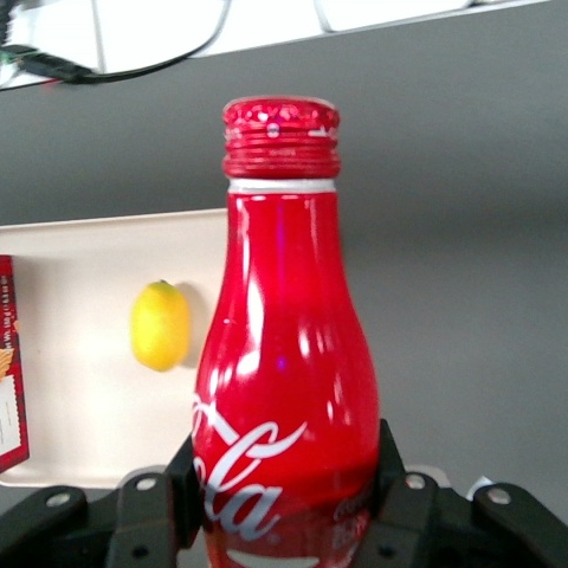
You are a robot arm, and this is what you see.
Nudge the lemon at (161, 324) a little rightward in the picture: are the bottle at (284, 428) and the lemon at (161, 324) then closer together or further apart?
closer together
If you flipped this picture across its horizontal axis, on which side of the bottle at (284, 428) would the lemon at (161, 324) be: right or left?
left
